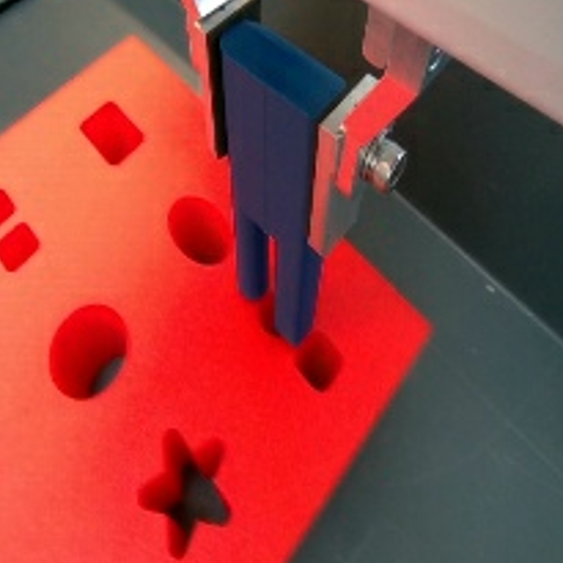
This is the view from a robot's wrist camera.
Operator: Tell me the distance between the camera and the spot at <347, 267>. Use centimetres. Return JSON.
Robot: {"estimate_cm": 21.4}
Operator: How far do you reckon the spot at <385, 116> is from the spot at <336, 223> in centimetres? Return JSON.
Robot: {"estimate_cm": 3.7}
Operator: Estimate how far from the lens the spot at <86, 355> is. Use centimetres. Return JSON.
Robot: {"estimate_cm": 21.5}
